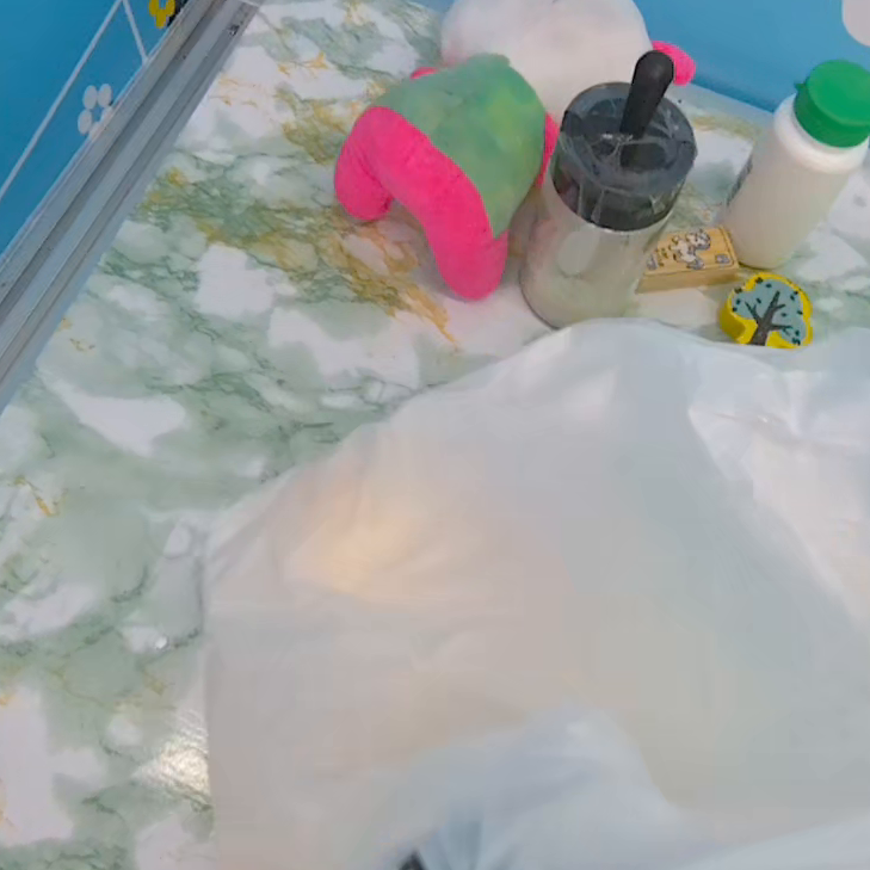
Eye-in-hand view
If the bottle at <810, 149> and the plush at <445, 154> were packed in a box in reverse order from how the photo shows them, which side would the plush be on, left or right?
1. right 2. left
1.
Viewed in portrait after a clockwise quarter-turn, does the bottle at <810, 149> lie toward the bottom or top?
1. bottom 2. top
1.
